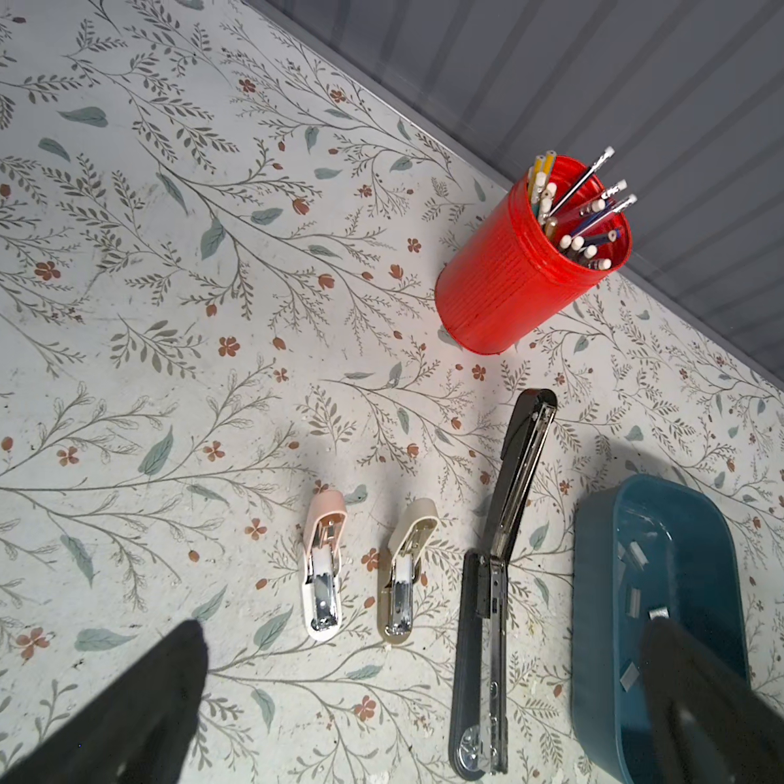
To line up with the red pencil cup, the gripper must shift right.
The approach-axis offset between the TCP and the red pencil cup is 30.2 centimeters.
